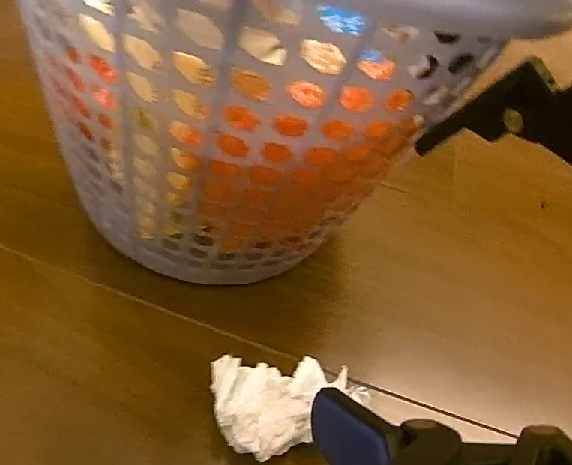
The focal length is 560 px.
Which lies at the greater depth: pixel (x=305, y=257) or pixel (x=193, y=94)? pixel (x=305, y=257)
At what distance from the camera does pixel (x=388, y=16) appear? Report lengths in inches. 4.3
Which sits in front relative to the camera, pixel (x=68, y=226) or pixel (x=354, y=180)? pixel (x=354, y=180)
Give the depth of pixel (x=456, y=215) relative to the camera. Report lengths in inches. 14.0
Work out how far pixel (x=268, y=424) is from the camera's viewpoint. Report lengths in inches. 8.8
